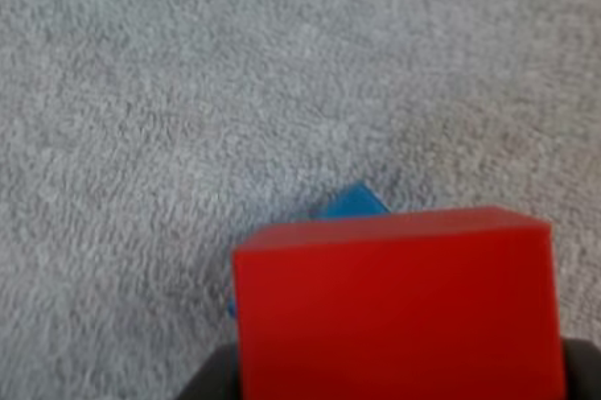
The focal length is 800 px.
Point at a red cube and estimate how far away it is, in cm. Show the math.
Position in the image: (396, 329)
Edge pixels: (237, 347), (558, 329)
Apparent size = √((558 - 237)² + (347 - 329)²) = 322 px
Actual size ≈ 3.8 cm
Distance = focal length × actual size / apparent size = 800 × 3.8 / 322 = 9.4 cm
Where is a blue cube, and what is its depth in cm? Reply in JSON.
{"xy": [352, 205], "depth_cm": 17.6}
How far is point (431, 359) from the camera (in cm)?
9.4
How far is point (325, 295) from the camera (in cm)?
9.4
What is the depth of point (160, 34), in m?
0.210
